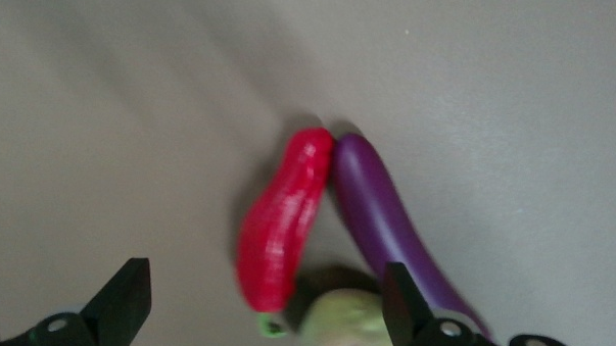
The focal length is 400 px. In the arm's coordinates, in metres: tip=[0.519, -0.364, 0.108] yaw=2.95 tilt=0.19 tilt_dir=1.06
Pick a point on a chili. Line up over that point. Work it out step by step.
Chili: pixel (283, 213)
Where the gripper would land: (283, 199)
Gap right in the picture ≈ 0.000 m
Gap up in the picture ≈ -0.009 m
Picture right, in the arm's axes = (cos(yaw), sin(yaw)) = (cos(2.95), sin(2.95)) = (-0.982, 0.190)
Picture up, in the arm's axes = (-sin(yaw), cos(yaw)) = (-0.190, -0.982)
Move = gap right × picture right + gap up × picture up = 0.000 × (-0.982, 0.190) + (-0.009) × (-0.190, -0.982) = (0.002, 0.009) m
Goal = tip + move = (0.519, -0.364) + (0.002, 0.009) = (0.521, -0.355) m
Length of the move = √(0.002² + 0.009²) = 0.009 m
Lined up before the move (within 0.02 m)? 0.009 < 0.02, so yes
